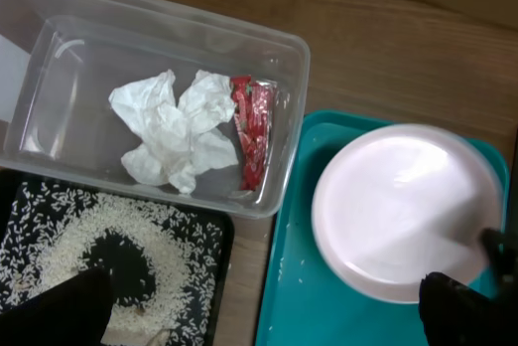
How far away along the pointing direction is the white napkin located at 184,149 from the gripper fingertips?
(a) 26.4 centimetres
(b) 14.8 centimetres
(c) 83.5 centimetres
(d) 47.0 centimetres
a
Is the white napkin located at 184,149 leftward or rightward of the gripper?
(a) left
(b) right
a
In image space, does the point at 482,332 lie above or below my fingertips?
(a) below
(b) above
a
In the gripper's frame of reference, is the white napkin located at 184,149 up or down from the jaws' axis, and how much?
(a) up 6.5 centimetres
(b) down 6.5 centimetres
b
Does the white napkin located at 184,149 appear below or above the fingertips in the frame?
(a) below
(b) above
b
